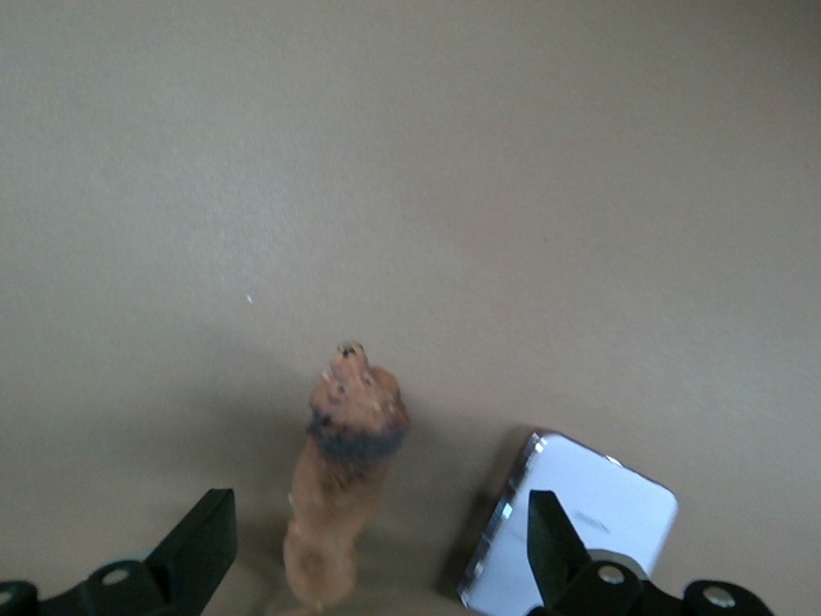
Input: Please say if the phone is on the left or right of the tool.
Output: Should be right.
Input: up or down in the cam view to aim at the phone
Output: Looks like down.
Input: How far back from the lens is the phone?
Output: Looks like 22.1 cm.
